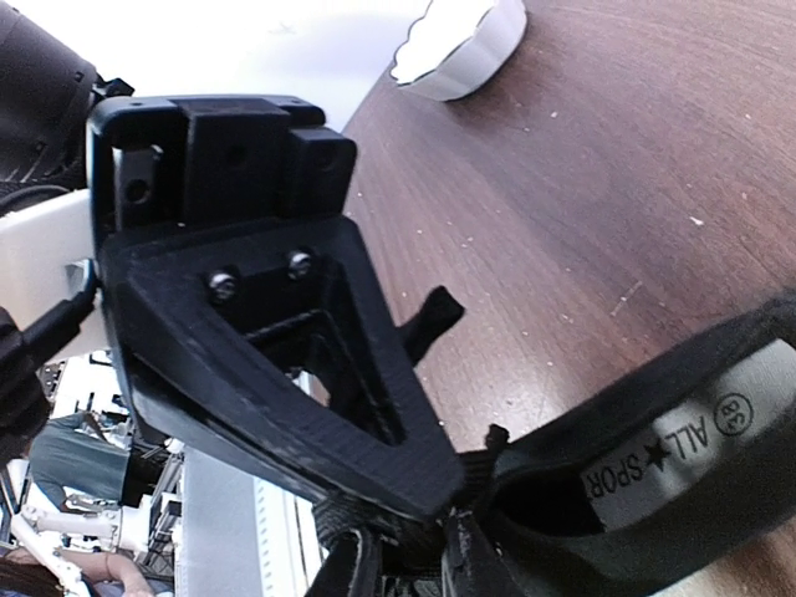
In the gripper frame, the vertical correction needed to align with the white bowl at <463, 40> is 6 in up.
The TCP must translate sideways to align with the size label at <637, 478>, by 3 in right.
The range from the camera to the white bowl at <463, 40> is 10 in.
